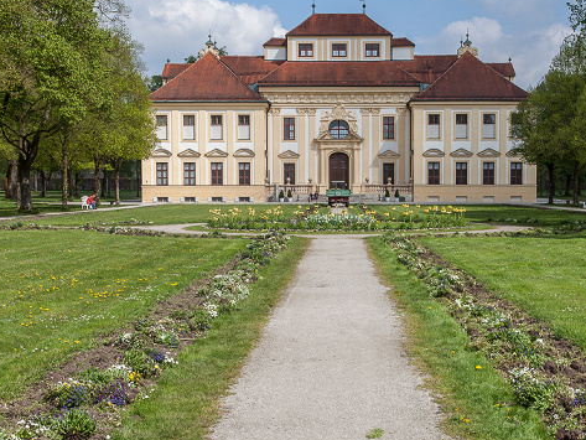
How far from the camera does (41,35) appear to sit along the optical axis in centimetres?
3330

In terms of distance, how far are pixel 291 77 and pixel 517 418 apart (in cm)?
6018

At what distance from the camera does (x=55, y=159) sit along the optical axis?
55510 millimetres

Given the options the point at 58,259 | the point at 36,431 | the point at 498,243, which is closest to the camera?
the point at 36,431

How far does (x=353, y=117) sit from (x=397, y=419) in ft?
192

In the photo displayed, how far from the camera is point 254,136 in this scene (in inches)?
2437

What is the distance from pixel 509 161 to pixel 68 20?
43048 mm

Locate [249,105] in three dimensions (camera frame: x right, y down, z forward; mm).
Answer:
(-4417, -11775, 61561)

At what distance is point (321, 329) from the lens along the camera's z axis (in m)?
8.98

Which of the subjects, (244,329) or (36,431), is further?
(244,329)

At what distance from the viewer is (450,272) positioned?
1291 centimetres

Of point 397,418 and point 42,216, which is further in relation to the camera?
point 42,216

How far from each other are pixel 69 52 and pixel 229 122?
93.3ft

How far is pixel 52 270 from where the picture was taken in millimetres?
14163

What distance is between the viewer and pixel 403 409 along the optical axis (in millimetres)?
5673

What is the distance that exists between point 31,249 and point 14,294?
724cm

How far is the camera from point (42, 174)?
73496 mm

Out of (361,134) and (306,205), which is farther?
(361,134)

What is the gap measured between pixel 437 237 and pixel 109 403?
1758 cm

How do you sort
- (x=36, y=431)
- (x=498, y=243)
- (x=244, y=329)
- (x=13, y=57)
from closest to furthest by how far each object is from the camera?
(x=36, y=431)
(x=244, y=329)
(x=498, y=243)
(x=13, y=57)

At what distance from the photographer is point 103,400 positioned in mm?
5787

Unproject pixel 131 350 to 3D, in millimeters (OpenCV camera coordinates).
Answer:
(-1931, 1568, 7284)

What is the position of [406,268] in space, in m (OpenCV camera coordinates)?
(2.81, 1.19, 14.41)
